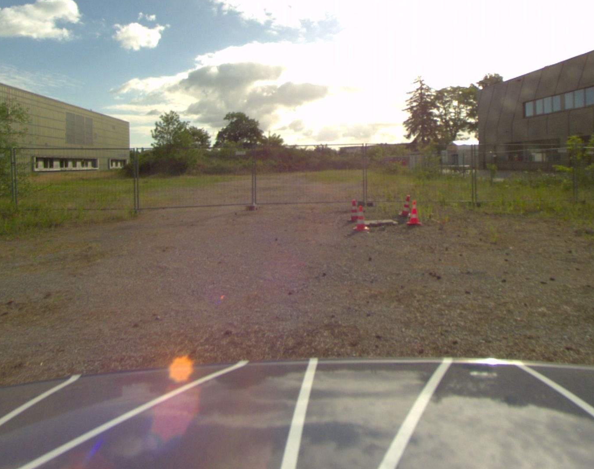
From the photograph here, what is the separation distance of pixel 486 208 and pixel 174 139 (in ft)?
137

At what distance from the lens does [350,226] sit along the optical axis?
9.48 m

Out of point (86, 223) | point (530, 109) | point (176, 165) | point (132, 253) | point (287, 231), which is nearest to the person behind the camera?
point (132, 253)

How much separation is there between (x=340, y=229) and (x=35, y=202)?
12.0 metres

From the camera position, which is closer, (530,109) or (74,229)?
(74,229)

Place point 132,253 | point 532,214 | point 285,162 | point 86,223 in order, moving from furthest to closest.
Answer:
1. point 285,162
2. point 86,223
3. point 532,214
4. point 132,253

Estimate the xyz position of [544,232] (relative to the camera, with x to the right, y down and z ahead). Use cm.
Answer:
(550, -7, 869)

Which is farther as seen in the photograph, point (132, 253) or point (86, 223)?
point (86, 223)

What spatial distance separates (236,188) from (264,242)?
50.7ft

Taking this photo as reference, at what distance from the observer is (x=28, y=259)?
7.60 meters

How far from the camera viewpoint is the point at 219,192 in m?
20.4

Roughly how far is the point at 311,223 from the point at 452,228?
11.1 ft

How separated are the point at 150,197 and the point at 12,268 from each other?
11898mm

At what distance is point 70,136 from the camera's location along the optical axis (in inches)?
2183

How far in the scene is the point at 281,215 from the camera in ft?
38.8

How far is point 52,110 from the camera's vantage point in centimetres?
5014

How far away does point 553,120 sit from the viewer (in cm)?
3455

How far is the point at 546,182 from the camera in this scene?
701 inches

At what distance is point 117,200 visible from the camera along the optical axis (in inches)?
636

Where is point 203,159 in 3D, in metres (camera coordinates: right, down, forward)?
(-12.48, -10.30, 53.16)

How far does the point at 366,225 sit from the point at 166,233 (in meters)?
4.78

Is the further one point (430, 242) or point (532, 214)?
point (532, 214)

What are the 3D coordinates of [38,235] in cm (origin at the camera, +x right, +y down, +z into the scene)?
(-582, -5, 940)
